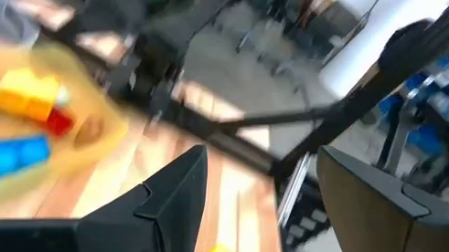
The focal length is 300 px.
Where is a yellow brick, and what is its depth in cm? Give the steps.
Location: (26, 92)
Edges: (20, 115), (32, 72)
Size in the image = √((32 - 20)² + (115 - 72)²) = 45 px
Real size ≈ 6.0 cm
Distance from the camera = focal length × real size / size in the image = 300 × 6.0 / 45 = 40.0 cm
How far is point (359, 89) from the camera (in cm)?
54.7
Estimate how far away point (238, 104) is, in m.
2.526
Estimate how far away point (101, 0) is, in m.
0.329
